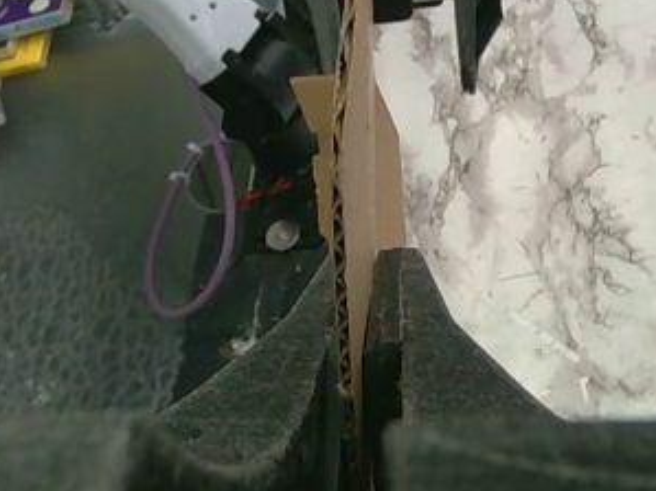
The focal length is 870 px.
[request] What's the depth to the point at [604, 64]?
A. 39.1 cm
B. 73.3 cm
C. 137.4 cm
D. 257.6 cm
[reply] B
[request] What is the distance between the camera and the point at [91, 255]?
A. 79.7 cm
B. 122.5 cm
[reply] A
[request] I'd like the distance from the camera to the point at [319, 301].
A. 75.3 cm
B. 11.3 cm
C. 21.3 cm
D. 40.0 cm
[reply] B
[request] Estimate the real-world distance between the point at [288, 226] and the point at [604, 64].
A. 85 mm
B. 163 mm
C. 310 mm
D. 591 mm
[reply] C
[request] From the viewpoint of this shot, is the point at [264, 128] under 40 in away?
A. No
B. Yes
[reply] B
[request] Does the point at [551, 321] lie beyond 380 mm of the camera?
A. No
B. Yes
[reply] B
